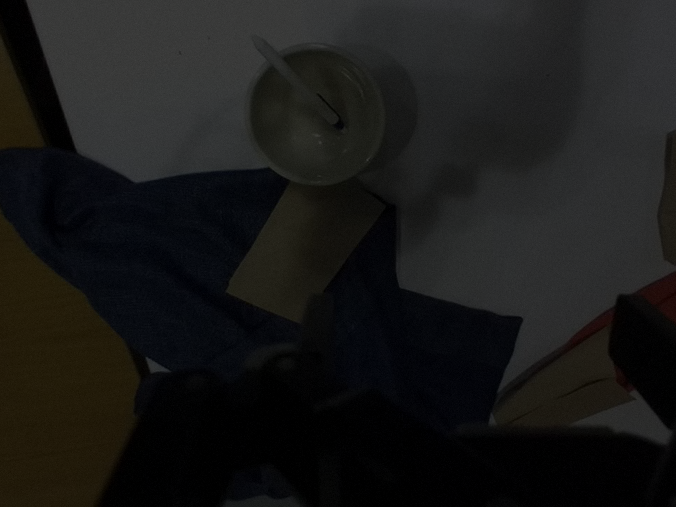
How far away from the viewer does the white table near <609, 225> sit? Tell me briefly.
Somewhere near 23.4 inches.

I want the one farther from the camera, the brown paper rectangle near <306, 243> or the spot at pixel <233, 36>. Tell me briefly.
The brown paper rectangle near <306, 243> is the more distant one.

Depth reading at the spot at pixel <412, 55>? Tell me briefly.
The depth is 19.9 inches.

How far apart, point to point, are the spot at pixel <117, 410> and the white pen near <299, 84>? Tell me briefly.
~20.5 inches

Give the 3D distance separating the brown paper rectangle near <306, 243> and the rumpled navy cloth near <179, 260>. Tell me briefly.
My estimate is 5.5 inches.

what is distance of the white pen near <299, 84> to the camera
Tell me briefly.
The camera is 18.5 inches from the white pen near <299, 84>.

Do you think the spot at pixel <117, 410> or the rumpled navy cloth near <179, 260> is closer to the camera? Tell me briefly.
It looks like the rumpled navy cloth near <179, 260> is nearer.

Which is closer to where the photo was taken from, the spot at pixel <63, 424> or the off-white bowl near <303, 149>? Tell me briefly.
The off-white bowl near <303, 149> is nearer.

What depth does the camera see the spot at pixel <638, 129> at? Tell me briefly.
About 21.2 inches.

